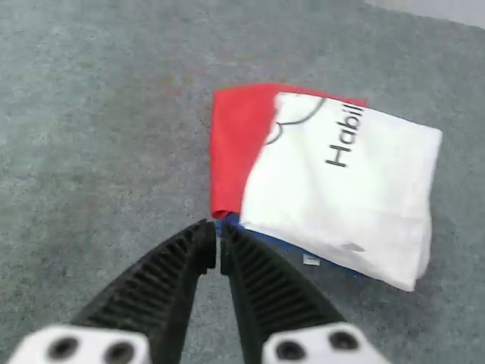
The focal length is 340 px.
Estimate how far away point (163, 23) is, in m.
0.416
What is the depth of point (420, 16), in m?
0.474
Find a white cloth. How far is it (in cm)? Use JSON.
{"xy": [341, 178], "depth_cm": 29.7}
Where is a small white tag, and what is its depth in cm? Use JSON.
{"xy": [311, 261], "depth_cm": 34.0}
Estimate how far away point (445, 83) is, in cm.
43.9
